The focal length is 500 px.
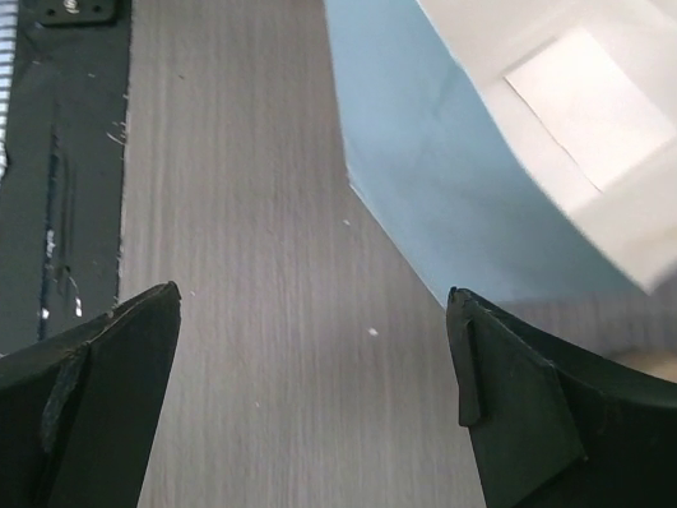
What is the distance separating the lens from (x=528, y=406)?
0.093 meters

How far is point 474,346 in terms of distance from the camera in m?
0.124

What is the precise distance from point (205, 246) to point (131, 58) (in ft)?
0.556

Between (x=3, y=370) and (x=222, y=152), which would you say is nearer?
(x=3, y=370)

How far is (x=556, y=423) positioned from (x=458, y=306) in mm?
57

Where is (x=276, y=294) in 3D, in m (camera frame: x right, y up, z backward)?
(-0.046, -0.029, -0.363)

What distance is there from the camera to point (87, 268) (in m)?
0.374

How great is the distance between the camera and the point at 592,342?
0.345m

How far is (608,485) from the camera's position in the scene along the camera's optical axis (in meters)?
0.069

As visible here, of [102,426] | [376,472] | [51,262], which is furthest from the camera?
[51,262]

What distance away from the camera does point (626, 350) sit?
0.343m

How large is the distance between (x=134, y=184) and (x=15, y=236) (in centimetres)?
10.3

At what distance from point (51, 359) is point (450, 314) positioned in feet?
0.345

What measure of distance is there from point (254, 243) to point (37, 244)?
6.80 inches

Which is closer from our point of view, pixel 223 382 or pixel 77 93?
pixel 223 382

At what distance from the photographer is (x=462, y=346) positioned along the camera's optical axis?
13.6 cm

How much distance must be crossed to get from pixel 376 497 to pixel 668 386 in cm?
30.1

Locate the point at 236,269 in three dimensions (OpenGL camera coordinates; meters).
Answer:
(-0.075, -0.012, -0.367)

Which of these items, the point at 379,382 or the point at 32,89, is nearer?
the point at 379,382

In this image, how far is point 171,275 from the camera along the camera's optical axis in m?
0.370

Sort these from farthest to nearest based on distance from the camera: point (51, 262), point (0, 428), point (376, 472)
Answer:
point (51, 262) → point (376, 472) → point (0, 428)

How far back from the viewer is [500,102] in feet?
1.203

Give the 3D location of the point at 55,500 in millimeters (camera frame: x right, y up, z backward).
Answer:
(-46, -40, -80)
